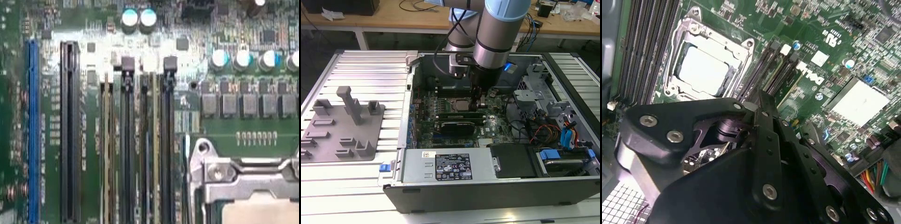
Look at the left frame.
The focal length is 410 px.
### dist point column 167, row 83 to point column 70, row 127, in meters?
Approx. 0.053 meters

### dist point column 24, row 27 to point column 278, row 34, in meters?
Approx. 0.130 meters

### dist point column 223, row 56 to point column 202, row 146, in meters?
Approx. 0.047 meters

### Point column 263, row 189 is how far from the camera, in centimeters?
Approx. 20.6 centimeters

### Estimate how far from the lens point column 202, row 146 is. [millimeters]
Approx. 213 millimeters

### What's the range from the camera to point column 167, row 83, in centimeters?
Approx. 20.0 centimeters

